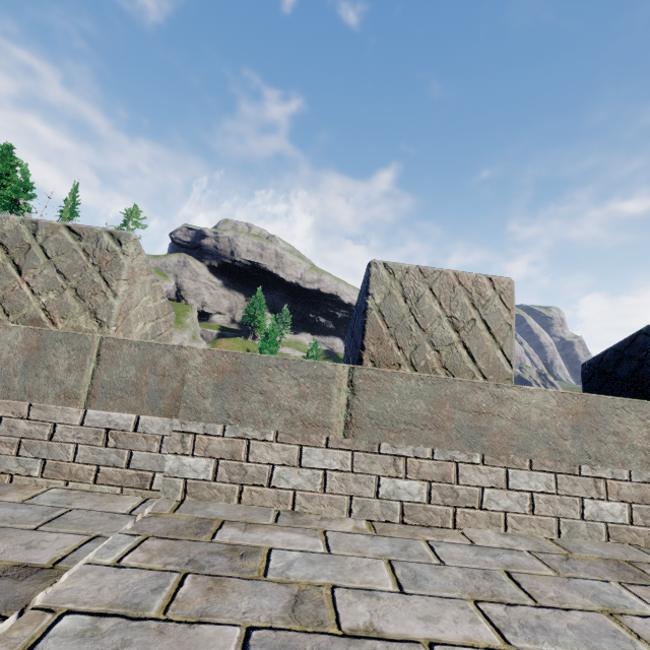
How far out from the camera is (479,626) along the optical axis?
4.34 ft

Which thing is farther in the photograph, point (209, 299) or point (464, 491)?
point (209, 299)

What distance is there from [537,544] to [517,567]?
46 cm

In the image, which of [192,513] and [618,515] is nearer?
[192,513]

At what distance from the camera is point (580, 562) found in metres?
2.03

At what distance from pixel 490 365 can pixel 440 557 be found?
1.55m

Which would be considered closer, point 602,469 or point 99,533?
point 99,533

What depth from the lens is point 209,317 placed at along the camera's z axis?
76938mm

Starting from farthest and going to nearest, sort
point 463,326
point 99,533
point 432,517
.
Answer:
point 463,326, point 432,517, point 99,533

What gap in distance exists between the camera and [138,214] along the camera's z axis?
66.1m

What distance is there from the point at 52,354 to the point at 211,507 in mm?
1583

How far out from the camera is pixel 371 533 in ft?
6.66

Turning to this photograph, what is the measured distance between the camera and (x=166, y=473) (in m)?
2.24

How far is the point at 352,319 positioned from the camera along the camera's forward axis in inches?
138

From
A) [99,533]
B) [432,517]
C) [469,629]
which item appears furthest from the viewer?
[432,517]

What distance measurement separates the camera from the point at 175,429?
2297 mm

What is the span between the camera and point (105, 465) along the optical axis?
2.24m

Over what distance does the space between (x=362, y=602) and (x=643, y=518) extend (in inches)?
95.0

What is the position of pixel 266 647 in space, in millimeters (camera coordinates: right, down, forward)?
(-194, 1071, 1079)

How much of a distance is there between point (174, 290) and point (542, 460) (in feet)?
258

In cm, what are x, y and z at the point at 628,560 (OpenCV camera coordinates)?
(200, 155, 214)

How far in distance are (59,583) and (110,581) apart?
18 centimetres

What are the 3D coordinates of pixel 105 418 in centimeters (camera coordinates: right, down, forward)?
(-155, 66, 229)
